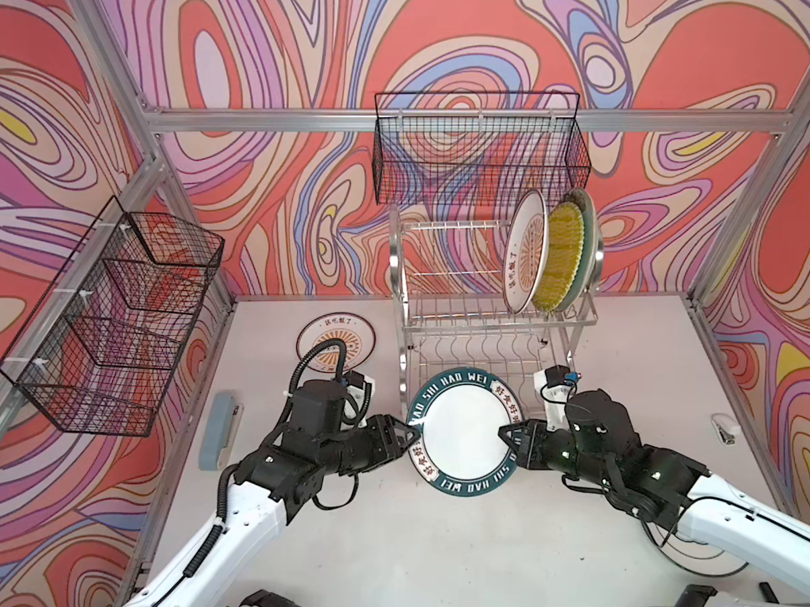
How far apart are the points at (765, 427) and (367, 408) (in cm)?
85.8
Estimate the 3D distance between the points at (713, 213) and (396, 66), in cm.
74.9
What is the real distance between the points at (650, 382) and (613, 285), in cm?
29.9
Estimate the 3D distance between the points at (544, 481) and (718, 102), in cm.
77.4
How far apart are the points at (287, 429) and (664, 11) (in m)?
0.876
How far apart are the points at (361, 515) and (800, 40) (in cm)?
112.2
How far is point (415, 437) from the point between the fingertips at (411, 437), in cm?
2.9
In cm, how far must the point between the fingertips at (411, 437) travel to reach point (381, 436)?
11.0
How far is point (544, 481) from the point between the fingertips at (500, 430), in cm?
11.9
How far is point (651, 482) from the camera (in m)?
0.552
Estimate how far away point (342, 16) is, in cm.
80.9
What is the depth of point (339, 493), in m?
0.679
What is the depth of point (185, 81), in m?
0.869
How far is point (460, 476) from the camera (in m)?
0.774
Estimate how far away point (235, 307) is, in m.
1.231
